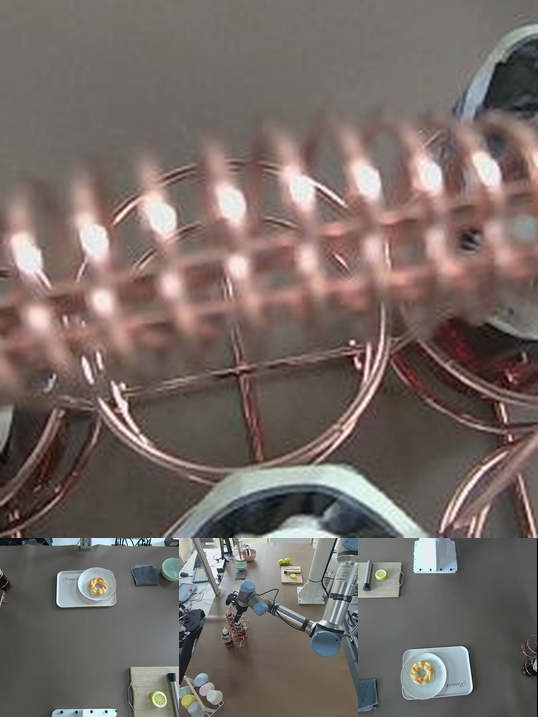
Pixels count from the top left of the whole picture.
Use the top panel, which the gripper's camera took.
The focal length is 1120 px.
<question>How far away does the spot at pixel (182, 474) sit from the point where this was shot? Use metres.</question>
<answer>Roughly 0.401 metres from the viewpoint.</answer>
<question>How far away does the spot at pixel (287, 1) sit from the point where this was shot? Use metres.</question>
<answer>Roughly 0.457 metres from the viewpoint.</answer>
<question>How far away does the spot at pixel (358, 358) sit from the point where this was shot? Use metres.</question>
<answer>Roughly 0.418 metres from the viewpoint.</answer>
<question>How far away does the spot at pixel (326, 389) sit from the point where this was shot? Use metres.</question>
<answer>Roughly 0.416 metres from the viewpoint.</answer>
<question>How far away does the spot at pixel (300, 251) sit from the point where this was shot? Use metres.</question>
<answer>Roughly 0.113 metres from the viewpoint.</answer>
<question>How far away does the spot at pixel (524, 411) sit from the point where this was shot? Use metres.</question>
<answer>Roughly 0.413 metres from the viewpoint.</answer>
